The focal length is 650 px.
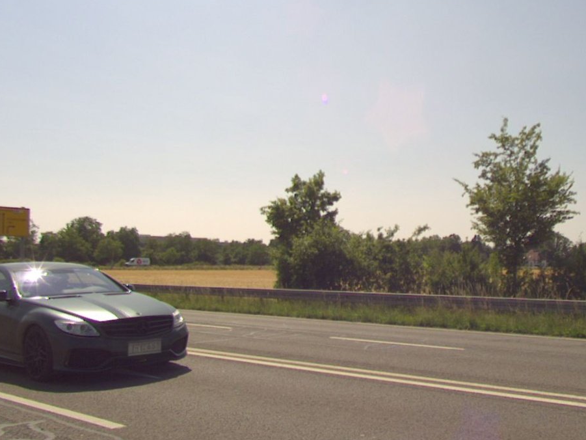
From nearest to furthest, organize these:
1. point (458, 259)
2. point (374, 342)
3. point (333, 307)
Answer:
point (374, 342) → point (333, 307) → point (458, 259)

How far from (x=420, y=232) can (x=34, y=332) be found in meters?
18.0

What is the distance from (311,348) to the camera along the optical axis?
11062 mm

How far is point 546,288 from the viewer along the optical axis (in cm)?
2031

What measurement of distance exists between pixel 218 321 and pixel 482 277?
30.8 ft

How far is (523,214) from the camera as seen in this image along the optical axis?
19953 mm

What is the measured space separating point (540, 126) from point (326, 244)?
8.62m

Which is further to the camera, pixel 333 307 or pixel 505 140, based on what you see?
pixel 505 140

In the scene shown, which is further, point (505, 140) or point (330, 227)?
point (330, 227)

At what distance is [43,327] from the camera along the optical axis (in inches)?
350

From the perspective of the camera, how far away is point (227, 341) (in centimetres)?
1201

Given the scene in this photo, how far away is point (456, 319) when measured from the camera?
52.3ft

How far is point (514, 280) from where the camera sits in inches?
822

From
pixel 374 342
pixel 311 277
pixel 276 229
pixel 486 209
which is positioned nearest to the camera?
pixel 374 342

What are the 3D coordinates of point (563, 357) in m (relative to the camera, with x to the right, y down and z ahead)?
(4.32, 2.13, 9.90)

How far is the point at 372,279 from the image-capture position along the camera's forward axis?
2419 cm

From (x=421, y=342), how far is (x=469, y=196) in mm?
10674

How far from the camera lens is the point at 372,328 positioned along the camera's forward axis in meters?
16.2

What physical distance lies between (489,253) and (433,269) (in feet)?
8.44

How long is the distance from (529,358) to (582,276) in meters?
10.5

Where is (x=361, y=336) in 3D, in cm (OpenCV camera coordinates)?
(148, 240, 1361)

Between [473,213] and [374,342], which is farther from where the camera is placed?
[473,213]

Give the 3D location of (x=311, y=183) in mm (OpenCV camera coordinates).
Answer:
(836, -1492, 27258)
